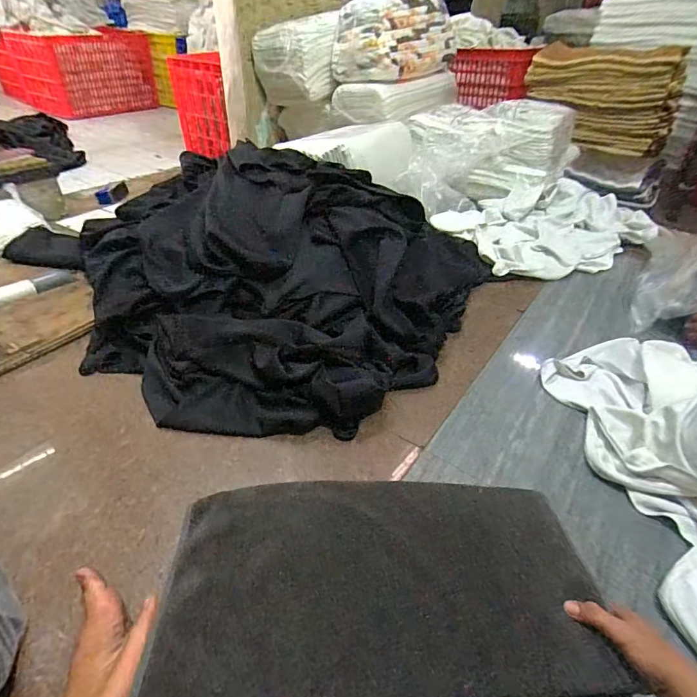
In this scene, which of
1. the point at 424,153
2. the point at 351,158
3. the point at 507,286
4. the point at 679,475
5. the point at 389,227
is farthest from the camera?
the point at 424,153

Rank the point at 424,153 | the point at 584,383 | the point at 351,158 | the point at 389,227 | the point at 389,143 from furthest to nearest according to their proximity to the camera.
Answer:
the point at 389,143, the point at 424,153, the point at 351,158, the point at 389,227, the point at 584,383

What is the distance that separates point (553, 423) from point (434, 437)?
252mm

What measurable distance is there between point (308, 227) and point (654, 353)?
889mm

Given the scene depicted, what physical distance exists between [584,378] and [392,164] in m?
1.449

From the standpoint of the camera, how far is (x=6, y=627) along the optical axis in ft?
1.774

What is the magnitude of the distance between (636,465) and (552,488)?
160 mm

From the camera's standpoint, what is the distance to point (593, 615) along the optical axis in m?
0.478

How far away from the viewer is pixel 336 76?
220.3 cm

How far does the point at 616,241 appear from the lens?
5.509 feet

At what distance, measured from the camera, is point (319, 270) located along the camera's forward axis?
109.5 cm

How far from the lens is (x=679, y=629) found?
613 millimetres

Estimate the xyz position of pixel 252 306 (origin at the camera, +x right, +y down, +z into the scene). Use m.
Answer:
(-0.229, -0.100, 1.058)

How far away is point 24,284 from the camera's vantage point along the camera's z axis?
4.258 ft

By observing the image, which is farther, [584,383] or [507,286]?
[507,286]

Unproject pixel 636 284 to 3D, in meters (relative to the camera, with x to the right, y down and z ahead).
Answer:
(0.934, -0.208, 1.422)

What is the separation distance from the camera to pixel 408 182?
1849mm

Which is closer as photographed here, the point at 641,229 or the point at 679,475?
the point at 679,475

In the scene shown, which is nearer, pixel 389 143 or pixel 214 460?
pixel 214 460

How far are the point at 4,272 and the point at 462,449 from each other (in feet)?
5.123

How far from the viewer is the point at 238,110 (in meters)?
2.443

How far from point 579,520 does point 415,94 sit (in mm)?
2191

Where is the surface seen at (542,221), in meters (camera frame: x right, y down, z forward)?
(0.763, -0.497, 1.725)
